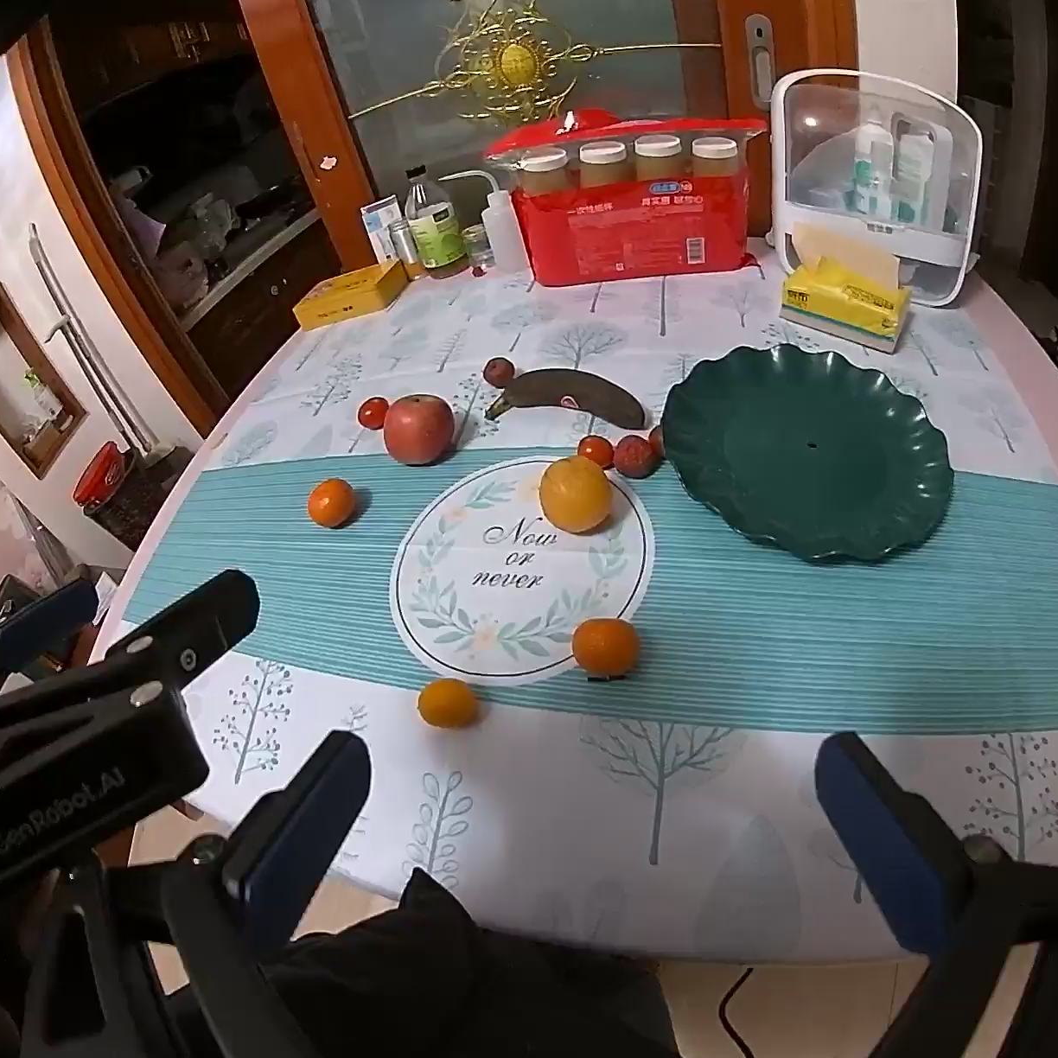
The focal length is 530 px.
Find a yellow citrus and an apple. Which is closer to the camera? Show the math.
Yellow citrus: at (574, 491), depth ≈ 35.6 cm
Apple: at (420, 424), depth ≈ 42.5 cm
Compare the depths: 35.6 < 42.5
Answer: yellow citrus
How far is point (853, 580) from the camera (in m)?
0.333
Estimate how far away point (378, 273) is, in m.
0.687
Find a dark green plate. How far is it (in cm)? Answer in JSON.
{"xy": [809, 452], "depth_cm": 39.1}
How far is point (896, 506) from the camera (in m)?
0.345
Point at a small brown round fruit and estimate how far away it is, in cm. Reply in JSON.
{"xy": [636, 460], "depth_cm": 39.6}
